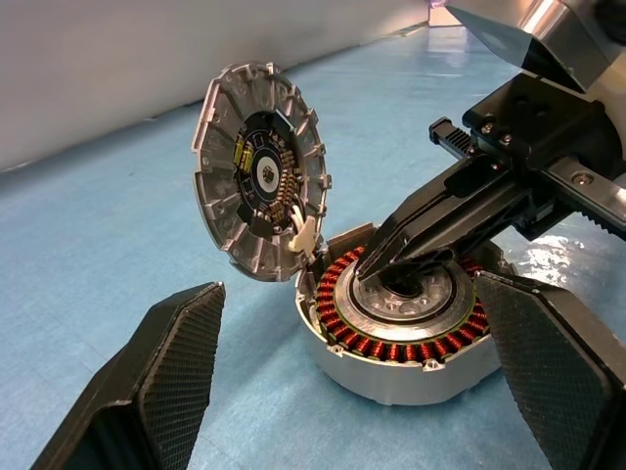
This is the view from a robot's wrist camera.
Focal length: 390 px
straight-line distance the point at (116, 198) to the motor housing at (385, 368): 12.5 inches
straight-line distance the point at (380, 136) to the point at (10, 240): 14.1 inches
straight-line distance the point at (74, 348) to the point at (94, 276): 2.5 inches
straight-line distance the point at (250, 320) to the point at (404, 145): 10.3 inches
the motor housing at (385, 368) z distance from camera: 5.3 inches
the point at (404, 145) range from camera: 15.4 inches
